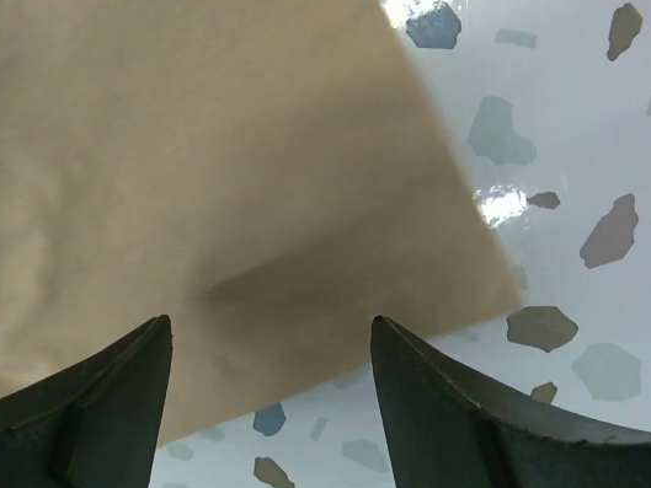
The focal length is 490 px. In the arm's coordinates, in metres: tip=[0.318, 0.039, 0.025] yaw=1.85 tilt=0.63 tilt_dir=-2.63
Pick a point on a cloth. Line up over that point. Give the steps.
Cloth: at (208, 148)
Spot straight below the gripper: (276, 314)
Offset right in the image ≈ -0.020 m
Offset up in the image ≈ 0.055 m
Image right, in the arm's axes = (cos(yaw), sin(yaw)) = (cos(1.85), sin(1.85)) = (-0.276, 0.961)
Image up, in the arm's axes = (-sin(yaw), cos(yaw)) = (-0.961, -0.276)
Move = offset right × image right + offset up × image up = -0.020 × (-0.276, 0.961) + 0.055 × (-0.961, -0.276) = (-0.047, -0.034) m
Target = tip + move = (0.318, 0.039) + (-0.047, -0.034) = (0.271, 0.005) m
Distance to move = √((-0.047)² + (-0.034)²) = 0.058 m
Lined up already (within 0.02 m)? 0.058 ≥ 0.02, so no
